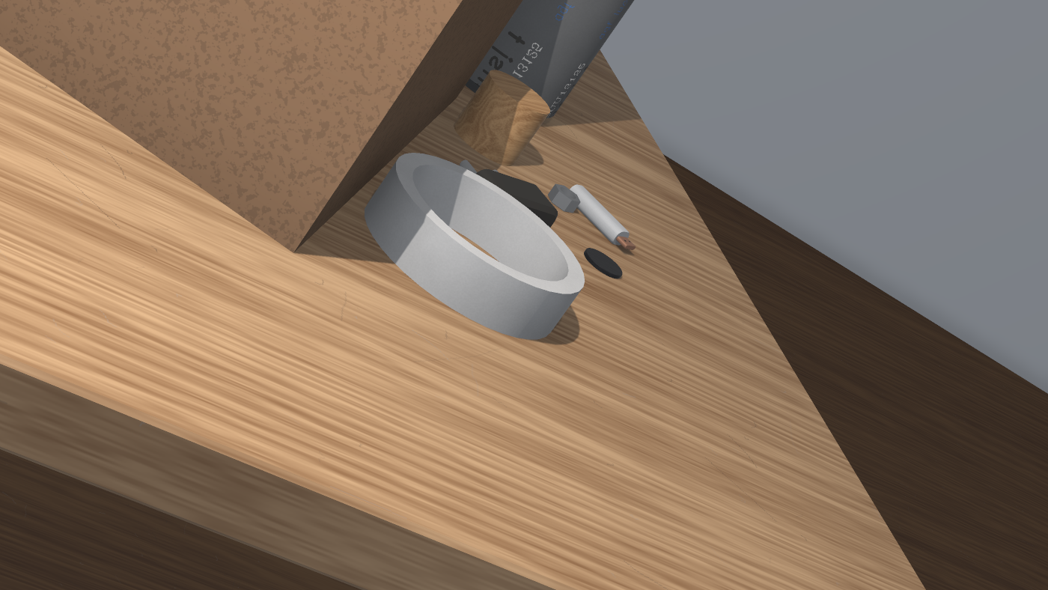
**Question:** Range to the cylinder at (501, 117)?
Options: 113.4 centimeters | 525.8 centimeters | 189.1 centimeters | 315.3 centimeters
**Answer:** 113.4 centimeters

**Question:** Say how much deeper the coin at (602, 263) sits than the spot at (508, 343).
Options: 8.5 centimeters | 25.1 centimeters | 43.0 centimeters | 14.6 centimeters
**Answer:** 14.6 centimeters

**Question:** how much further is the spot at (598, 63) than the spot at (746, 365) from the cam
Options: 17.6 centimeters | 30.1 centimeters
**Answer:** 30.1 centimeters

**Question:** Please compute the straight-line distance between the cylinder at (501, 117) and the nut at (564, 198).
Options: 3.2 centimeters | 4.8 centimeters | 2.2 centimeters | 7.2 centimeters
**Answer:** 4.8 centimeters

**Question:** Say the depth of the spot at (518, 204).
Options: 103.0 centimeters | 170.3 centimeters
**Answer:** 103.0 centimeters

